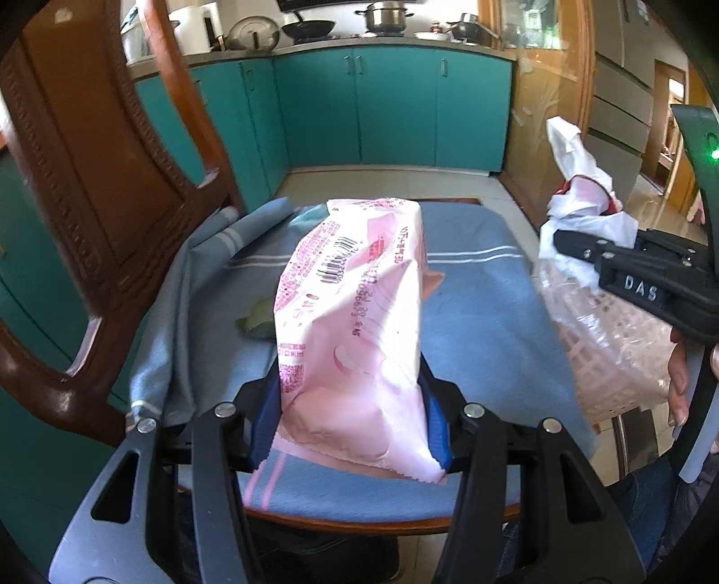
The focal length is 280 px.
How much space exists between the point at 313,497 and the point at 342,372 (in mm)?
122

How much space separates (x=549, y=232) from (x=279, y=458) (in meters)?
0.257

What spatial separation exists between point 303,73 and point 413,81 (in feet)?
1.871

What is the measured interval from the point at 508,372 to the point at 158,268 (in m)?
0.343

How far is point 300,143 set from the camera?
1.410 m

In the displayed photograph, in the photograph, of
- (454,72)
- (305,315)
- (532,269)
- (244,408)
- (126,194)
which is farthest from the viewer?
(454,72)

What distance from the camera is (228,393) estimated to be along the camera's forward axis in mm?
214

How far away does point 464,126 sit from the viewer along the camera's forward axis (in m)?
1.226

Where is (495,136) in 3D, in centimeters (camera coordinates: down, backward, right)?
(-86.7, -122.5, 83.8)

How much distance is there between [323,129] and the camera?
1339 mm

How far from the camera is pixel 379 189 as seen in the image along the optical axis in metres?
1.342

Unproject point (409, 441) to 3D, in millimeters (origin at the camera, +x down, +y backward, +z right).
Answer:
(51, -81, 21)

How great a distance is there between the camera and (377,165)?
1480mm

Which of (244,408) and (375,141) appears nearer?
(244,408)

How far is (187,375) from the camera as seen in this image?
0.201 m

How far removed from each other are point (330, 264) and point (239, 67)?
3.961 ft

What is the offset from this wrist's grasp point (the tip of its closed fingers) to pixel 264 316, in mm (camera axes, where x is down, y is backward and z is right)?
(-10, -114, -76)

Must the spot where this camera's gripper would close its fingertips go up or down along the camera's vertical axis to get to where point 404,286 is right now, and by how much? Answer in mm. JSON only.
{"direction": "up", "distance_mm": 36}

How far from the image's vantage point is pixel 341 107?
1.238 m

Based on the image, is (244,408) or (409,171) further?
(409,171)

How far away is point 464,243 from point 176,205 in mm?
348

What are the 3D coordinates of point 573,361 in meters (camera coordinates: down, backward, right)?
(0.068, -0.187, 0.212)

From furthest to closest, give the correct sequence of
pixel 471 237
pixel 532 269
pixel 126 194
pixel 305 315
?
pixel 471 237, pixel 532 269, pixel 126 194, pixel 305 315

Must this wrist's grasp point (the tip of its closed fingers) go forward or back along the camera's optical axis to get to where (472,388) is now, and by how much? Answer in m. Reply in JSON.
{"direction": "forward", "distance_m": 0.065}

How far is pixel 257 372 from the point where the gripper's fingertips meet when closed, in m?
0.133

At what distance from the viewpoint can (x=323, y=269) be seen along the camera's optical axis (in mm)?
107

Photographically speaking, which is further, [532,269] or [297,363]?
[532,269]
